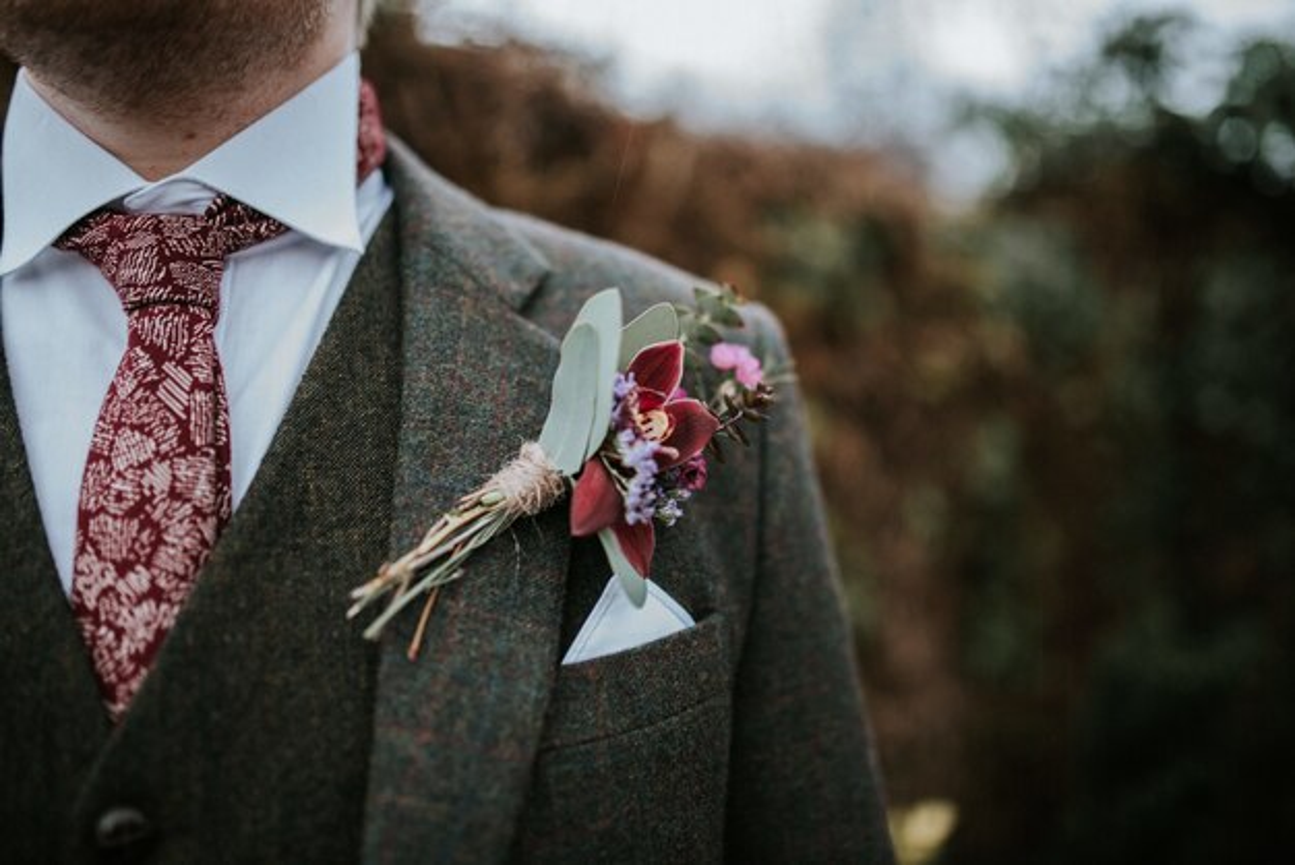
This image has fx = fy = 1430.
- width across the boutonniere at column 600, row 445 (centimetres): 7.2
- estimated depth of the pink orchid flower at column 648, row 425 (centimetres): 55.5
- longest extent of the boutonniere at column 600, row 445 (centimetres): 19.0
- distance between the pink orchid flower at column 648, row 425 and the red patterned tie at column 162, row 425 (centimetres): 19.2
